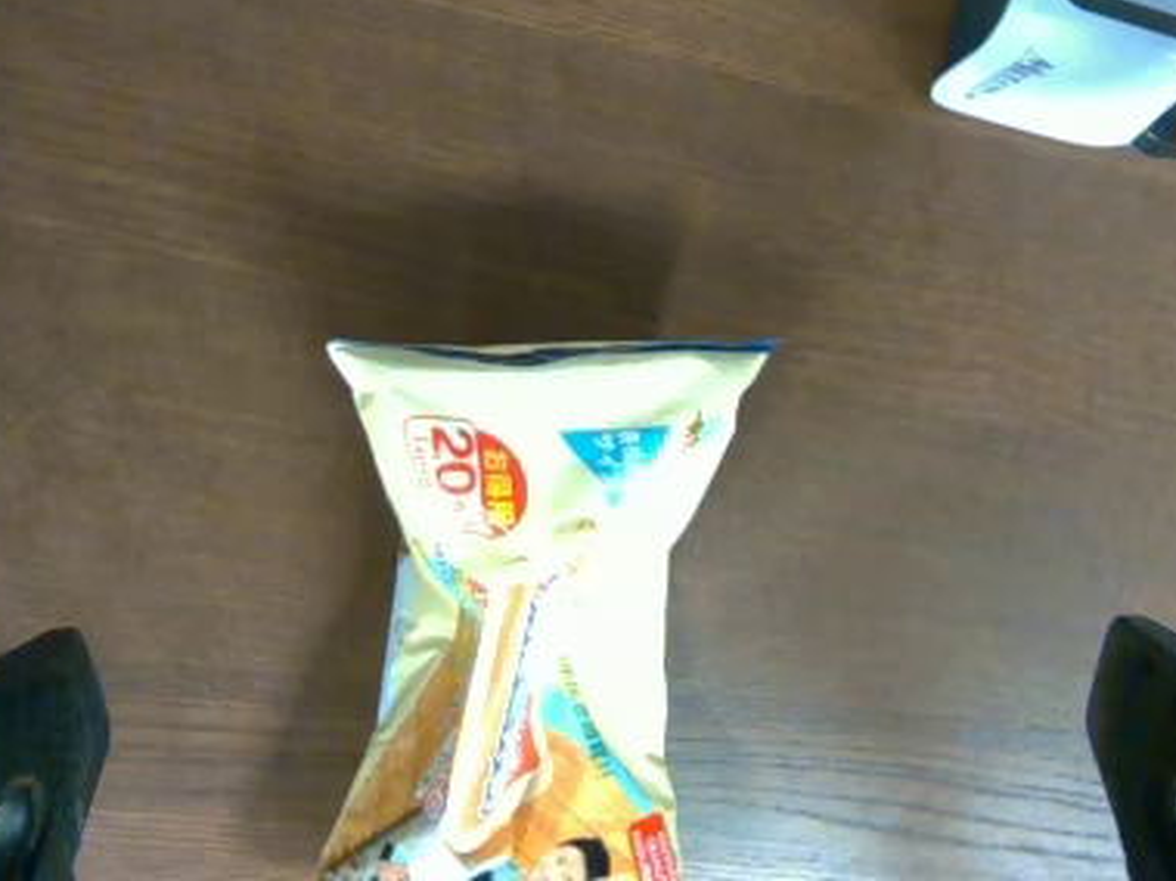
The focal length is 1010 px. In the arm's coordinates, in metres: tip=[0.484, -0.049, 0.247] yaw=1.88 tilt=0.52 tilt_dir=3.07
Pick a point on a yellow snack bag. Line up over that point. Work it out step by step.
Yellow snack bag: pixel (550, 445)
Going straight down, the gripper lands at: (461, 463)
Error right in the picture ≈ 0.025 m
Error up in the picture ≈ 0.003 m
Picture right, in the arm's axes = (cos(yaw), sin(yaw)) = (cos(1.88), sin(1.88)) = (-0.304, 0.953)
Picture up, in the arm's axes = (-sin(yaw), cos(yaw)) = (-0.953, -0.304)
Move = error right × picture right + error up × picture up = 0.025 × (-0.304, 0.953) + 0.003 × (-0.953, -0.304) = (-0.010, 0.023) m
Goal = tip + move = (0.484, -0.049) + (-0.010, 0.023) = (0.474, -0.026) m
Length of the move = √((-0.010)² + 0.023²) = 0.025 m
Already lined up (within 0.02 m)? 0.025 ≥ 0.02, so no
